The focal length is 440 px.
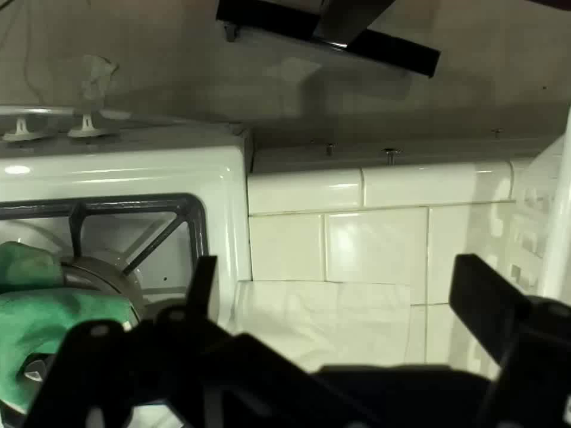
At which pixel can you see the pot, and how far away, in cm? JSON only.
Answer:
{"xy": [101, 276], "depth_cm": 39.0}

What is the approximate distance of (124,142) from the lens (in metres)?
0.470

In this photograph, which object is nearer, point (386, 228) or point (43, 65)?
point (386, 228)

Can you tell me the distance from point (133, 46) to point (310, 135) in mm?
623

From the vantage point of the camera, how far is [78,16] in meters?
1.311

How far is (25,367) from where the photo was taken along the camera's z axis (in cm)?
35.1

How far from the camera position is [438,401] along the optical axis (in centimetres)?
8.9

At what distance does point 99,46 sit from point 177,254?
1.110 metres

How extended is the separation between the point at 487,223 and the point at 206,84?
1090 mm

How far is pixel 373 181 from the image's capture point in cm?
46.8

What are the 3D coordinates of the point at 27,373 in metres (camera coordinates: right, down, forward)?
(-0.217, 0.135, 0.353)

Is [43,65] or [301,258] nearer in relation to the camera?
[301,258]

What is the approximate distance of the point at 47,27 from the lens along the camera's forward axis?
131.3 cm

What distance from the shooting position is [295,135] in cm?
141.9

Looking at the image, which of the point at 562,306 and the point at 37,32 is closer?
the point at 562,306

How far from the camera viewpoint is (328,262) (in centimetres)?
48.4

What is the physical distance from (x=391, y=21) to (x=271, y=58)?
1.245 feet

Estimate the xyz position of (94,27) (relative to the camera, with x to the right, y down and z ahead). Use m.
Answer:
(-0.591, -0.581, 1.320)
